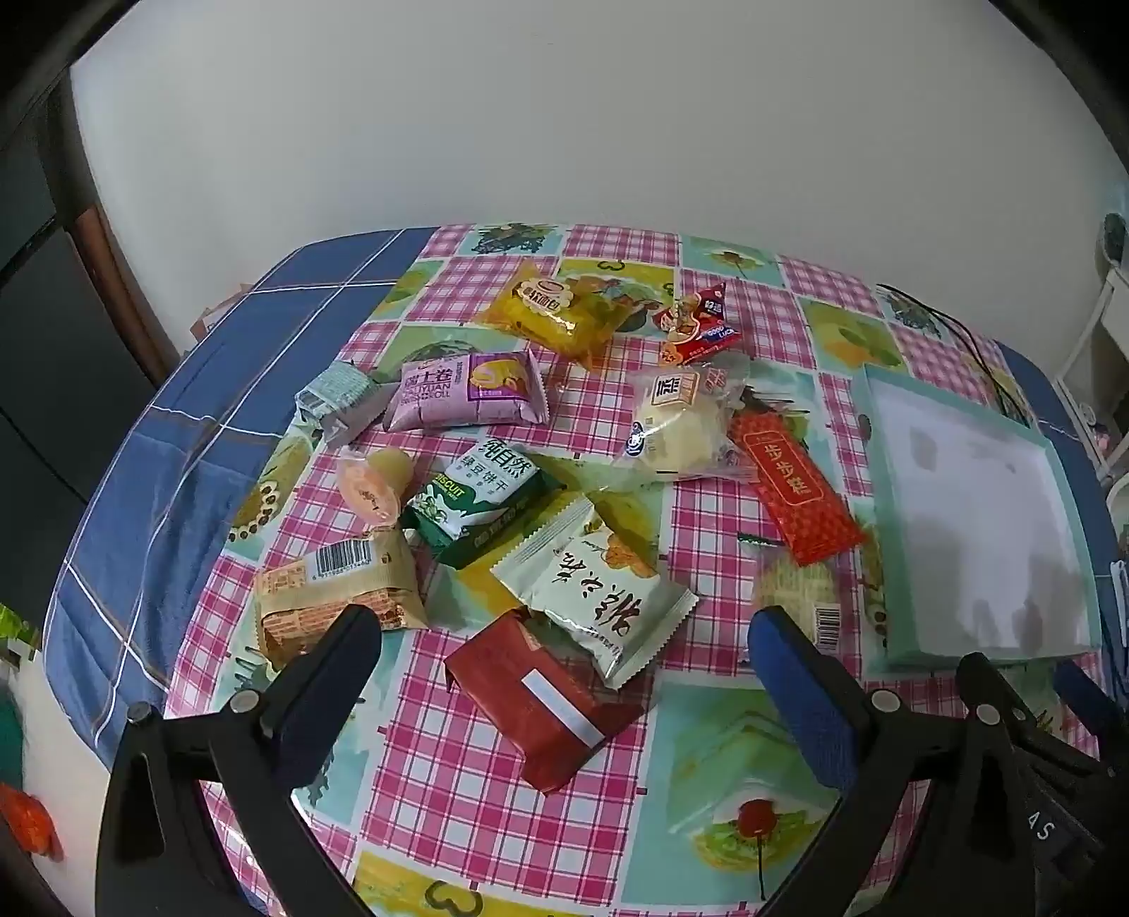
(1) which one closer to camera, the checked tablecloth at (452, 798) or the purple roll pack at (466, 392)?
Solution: checked tablecloth
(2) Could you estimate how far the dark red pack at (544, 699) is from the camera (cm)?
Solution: 16.7
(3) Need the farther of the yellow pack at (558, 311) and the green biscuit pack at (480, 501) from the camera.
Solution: yellow pack
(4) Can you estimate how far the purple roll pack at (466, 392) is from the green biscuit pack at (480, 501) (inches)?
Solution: 3.1
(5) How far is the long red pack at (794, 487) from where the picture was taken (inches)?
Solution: 9.1
